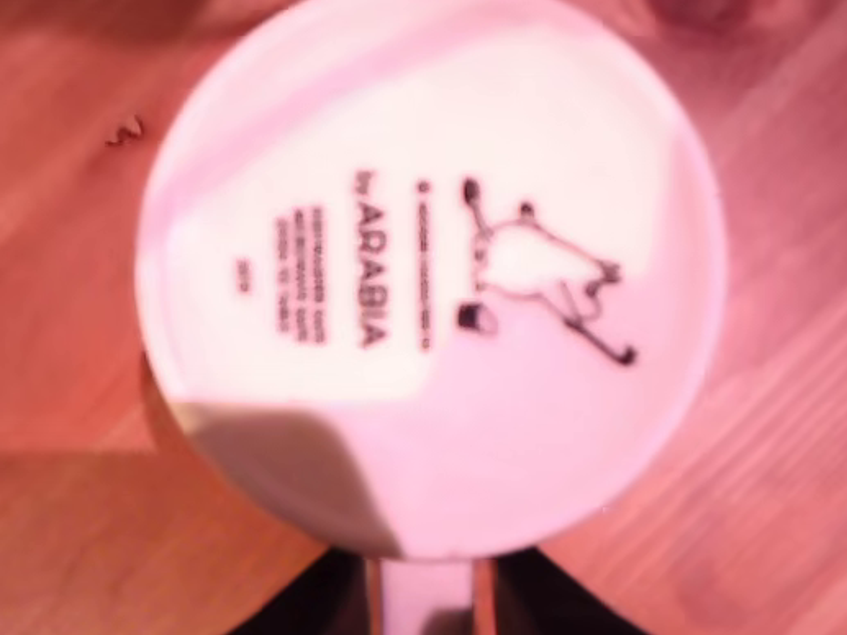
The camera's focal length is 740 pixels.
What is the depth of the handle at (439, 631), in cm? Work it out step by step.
Real size: about 1.3 cm
Opposite edges: (384, 631), (471, 631)
Size in pixels = 471 - 384 = 87 px
Depth = focal length * real size / size in pixels = 740 * 1.3 / 87 = 11.1 cm
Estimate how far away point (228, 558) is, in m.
0.169
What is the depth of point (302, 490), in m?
0.088
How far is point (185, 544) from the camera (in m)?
0.169
